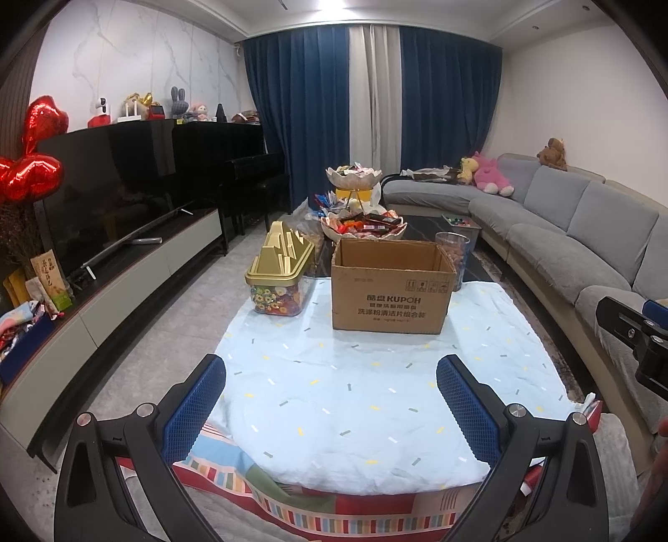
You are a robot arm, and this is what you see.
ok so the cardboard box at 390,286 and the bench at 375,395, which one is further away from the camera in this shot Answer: the cardboard box
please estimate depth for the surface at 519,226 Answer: approx. 117.8 centimetres
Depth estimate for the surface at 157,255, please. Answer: approx. 115.5 centimetres
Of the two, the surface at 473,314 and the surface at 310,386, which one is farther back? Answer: the surface at 473,314
